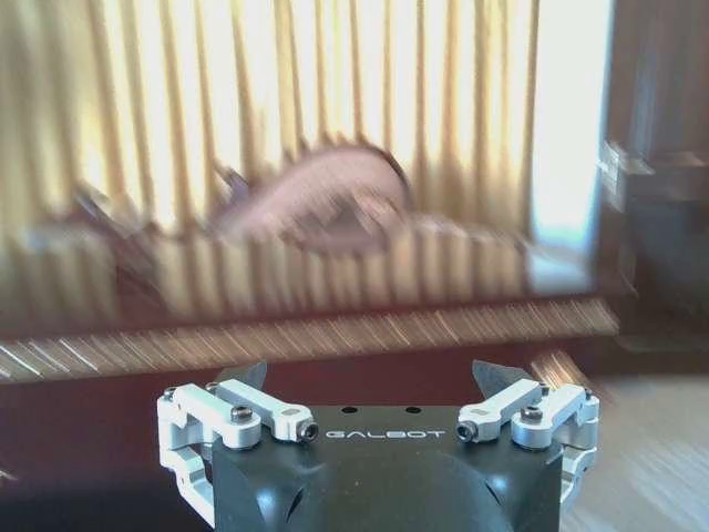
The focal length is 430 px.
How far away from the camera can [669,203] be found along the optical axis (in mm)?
1567

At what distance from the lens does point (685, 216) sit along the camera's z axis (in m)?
1.567

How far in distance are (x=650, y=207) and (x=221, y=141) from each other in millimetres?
1943

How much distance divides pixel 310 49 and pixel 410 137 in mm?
672

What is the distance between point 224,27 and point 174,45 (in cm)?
26.9

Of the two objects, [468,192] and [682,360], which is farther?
[468,192]

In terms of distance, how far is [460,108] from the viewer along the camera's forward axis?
228.2 cm

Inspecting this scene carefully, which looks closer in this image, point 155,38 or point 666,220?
point 666,220

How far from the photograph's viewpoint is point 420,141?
2.330 m

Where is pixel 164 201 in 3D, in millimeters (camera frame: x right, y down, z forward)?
(-993, -362, 2311)

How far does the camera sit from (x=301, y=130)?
7.487 ft

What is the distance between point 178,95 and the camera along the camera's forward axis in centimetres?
218.8

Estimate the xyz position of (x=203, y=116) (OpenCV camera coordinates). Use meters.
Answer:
(-0.753, -0.779, 2.211)

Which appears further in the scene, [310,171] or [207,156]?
[207,156]

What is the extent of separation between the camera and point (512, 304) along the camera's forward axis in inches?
19.58

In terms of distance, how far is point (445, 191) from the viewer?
240.4 centimetres

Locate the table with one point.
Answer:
[311, 334]

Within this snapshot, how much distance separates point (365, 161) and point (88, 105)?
1452mm
